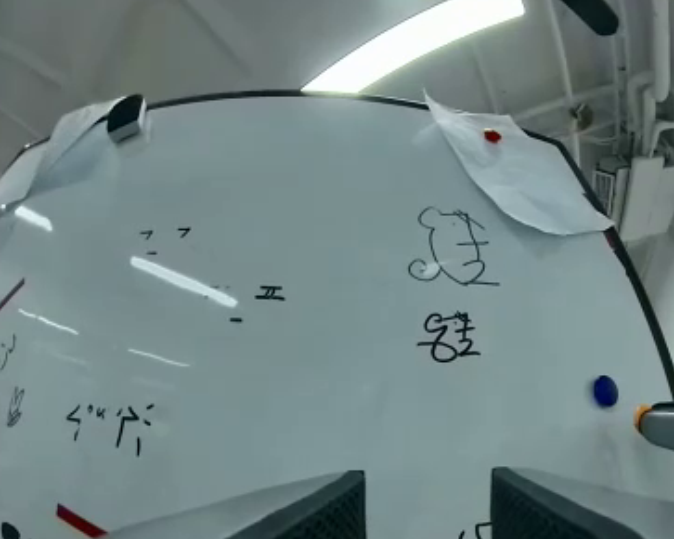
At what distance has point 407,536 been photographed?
12.0cm

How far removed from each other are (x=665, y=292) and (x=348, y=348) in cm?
412.1

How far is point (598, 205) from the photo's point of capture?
31.7cm

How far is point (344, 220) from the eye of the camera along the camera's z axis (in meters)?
0.282

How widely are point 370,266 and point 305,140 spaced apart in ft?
0.731

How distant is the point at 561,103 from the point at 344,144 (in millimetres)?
2299

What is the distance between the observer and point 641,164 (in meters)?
1.268

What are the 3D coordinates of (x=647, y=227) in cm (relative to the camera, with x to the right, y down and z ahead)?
(268.5, -57.9, 159.6)

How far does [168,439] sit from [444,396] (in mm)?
199

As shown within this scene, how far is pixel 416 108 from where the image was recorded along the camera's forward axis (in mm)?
448

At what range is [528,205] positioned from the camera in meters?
0.303

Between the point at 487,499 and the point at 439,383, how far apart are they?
0.090 metres

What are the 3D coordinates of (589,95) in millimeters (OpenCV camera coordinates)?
(1694, -1435, 1453)

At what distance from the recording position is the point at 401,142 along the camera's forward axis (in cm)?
37.6

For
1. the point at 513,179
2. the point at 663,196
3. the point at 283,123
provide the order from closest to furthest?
the point at 513,179 → the point at 283,123 → the point at 663,196

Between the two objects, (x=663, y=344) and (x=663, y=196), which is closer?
(x=663, y=344)

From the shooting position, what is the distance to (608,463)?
0.119m

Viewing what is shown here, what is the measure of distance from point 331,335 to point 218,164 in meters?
0.267

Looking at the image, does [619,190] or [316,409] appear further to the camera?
[619,190]

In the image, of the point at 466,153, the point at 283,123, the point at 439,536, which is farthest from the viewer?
the point at 283,123

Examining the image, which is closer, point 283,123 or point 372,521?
point 372,521

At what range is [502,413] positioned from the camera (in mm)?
161

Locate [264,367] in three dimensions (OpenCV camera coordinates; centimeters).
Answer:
(-5.4, 6.7, 19.7)
